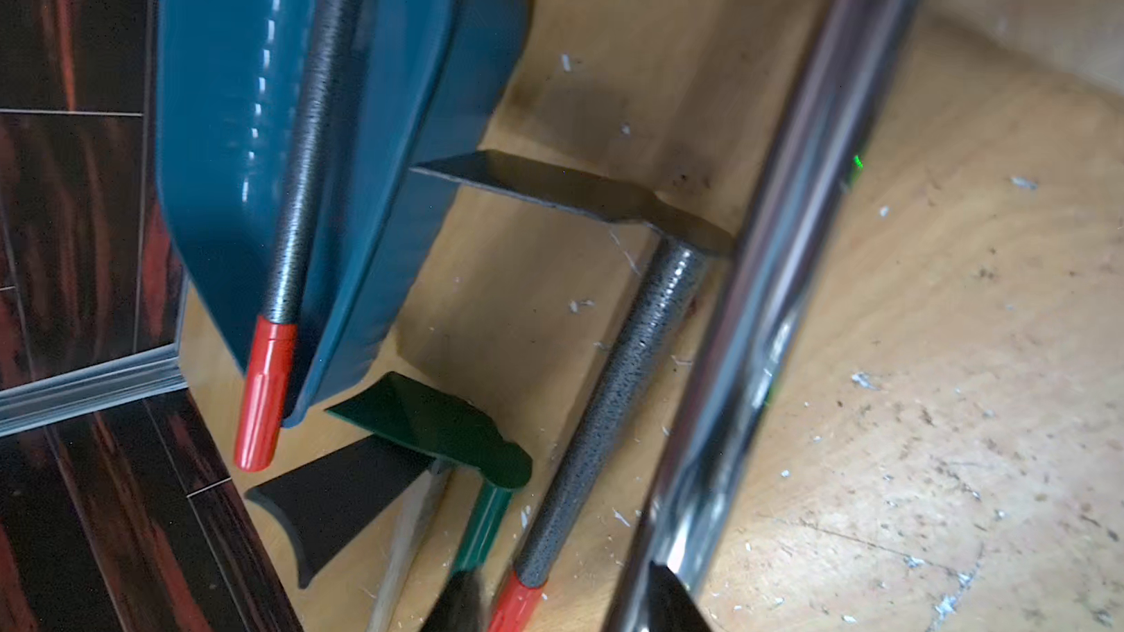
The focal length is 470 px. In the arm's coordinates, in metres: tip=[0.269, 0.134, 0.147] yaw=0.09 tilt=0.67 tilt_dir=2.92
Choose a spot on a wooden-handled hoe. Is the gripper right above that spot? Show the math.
Wooden-handled hoe: pixel (338, 500)
Where the gripper would land: (641, 497)
Offset right in the image ≈ -0.186 m
Offset up in the image ≈ -0.084 m
Image right, in the arm's axes = (cos(yaw), sin(yaw)) = (cos(0.09), sin(0.09)) = (0.996, 0.090)
Image up, in the arm's axes = (-sin(yaw), cos(yaw)) = (-0.090, 0.996)
Move = offset right × image right + offset up × image up = -0.186 × (0.996, 0.090) + (-0.084) × (-0.090, 0.996) = (-0.178, -0.100) m
Target = tip + move = (0.269, 0.134) + (-0.178, -0.100) = (0.091, 0.034) m
Distance to move = √((-0.178)² + (-0.100)²) = 0.204 m
Lined up (within 0.02 m)? 0.204 ≥ 0.02, so no
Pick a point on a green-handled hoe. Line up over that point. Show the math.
Green-handled hoe: pixel (446, 427)
Where the gripper would land: (641, 497)
Offset right in the image ≈ -0.170 m
Offset up in the image ≈ -0.063 m (as if seen from straight overhead; perspective puts the point's pixel above the landing spot)
Image right, in the arm's axes = (cos(yaw), sin(yaw)) = (cos(0.09), sin(0.09)) = (0.996, 0.090)
Image up, in the arm's axes = (-sin(yaw), cos(yaw)) = (-0.090, 0.996)
Move = offset right × image right + offset up × image up = -0.170 × (0.996, 0.090) + (-0.063) × (-0.090, 0.996) = (-0.164, -0.078) m
Target = tip + move = (0.269, 0.134) + (-0.164, -0.078) = (0.105, 0.056) m
Distance to move = √((-0.164)² + (-0.078)²) = 0.182 m
Lined up already (within 0.02 m)? 0.182 ≥ 0.02, so no
